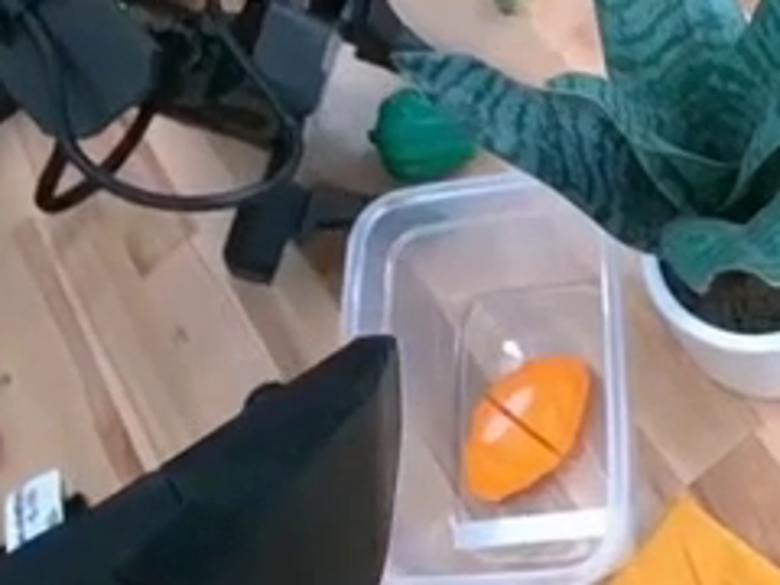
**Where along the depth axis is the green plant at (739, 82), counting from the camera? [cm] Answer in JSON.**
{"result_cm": 36.5}

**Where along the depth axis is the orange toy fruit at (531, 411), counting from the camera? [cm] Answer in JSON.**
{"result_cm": 47.2}

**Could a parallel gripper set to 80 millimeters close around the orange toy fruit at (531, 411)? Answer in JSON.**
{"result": true}

